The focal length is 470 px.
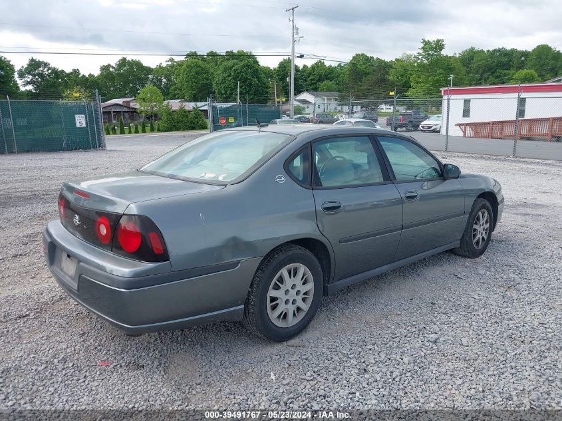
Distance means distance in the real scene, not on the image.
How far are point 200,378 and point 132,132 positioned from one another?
2098 inches

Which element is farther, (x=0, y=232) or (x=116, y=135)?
(x=116, y=135)

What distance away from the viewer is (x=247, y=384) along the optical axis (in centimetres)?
290

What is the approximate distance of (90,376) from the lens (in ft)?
9.69

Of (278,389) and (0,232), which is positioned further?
(0,232)

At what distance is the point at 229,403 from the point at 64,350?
4.30ft

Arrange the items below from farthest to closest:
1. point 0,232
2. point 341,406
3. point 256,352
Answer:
point 0,232 > point 256,352 > point 341,406

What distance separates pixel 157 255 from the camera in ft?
8.98

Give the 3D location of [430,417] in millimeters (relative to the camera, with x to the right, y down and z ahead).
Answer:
(826, 1141, 2611)

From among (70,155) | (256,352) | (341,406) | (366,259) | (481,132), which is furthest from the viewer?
(481,132)

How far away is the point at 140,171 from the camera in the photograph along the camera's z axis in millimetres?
3986

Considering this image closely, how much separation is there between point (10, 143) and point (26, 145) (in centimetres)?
58

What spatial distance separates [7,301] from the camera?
13.1ft

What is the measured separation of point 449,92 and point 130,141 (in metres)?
22.4

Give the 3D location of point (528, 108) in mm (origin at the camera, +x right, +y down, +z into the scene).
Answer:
(15177, -6283, 29031)

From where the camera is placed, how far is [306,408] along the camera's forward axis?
2.67 metres

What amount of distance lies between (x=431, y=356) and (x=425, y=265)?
1.92m

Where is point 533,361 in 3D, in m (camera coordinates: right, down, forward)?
(1.68, 1.01, 3.15)

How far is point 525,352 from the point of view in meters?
3.26

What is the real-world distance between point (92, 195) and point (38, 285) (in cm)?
179

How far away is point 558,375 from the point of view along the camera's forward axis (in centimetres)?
298

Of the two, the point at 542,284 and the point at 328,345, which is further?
the point at 542,284

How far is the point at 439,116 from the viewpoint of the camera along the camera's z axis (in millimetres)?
37031
